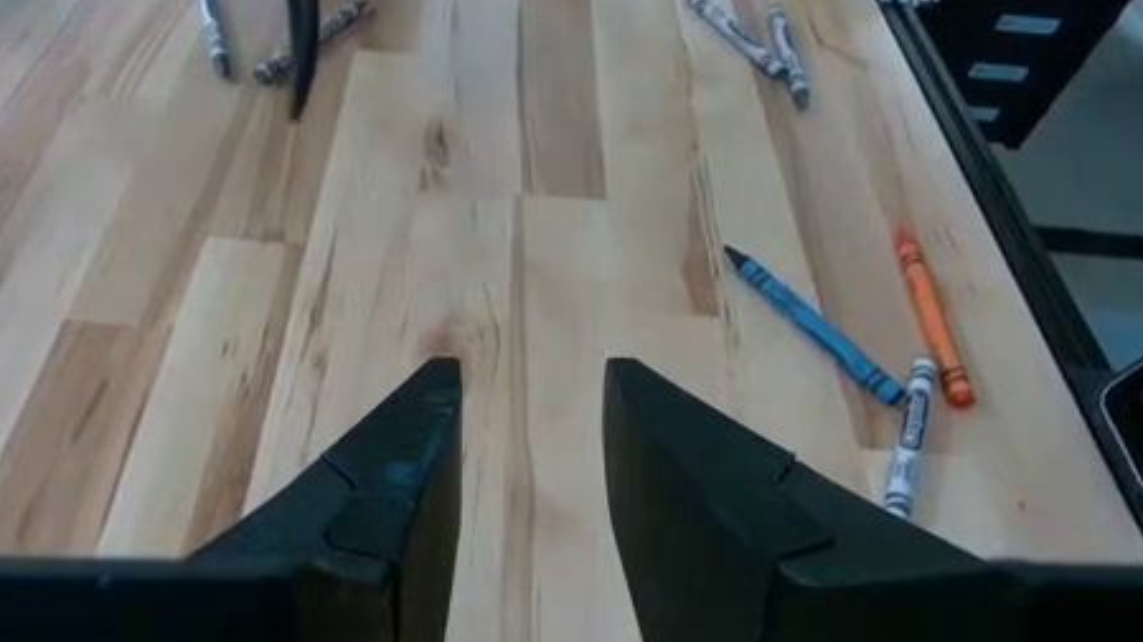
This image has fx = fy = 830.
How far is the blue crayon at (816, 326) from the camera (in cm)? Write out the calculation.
Real span ~ 9.1 cm
Endpoints: (728, 247), (897, 400)
Apparent span = sqrt((897 - 728)**2 + (400 - 247)**2) = 228 px
Depth = focal length * real span / apparent span = 830 * 9.1 / 228 = 33.1 cm
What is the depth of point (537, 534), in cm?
27.8
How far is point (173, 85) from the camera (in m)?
0.423
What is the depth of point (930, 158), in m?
0.418
